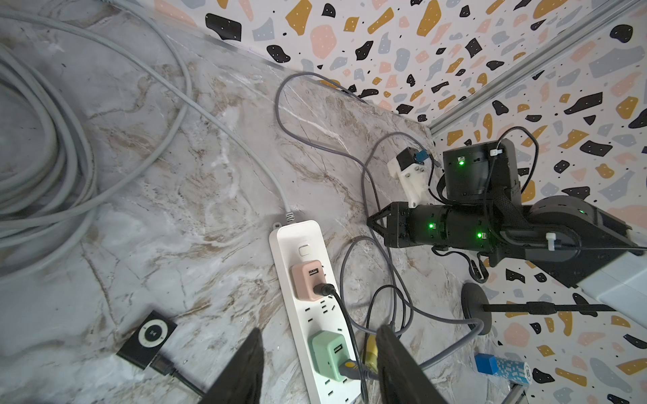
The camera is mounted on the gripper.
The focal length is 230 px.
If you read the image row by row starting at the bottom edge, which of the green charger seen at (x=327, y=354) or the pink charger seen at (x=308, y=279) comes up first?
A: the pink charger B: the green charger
B
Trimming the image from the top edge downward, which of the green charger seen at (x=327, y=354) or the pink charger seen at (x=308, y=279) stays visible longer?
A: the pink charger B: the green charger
B
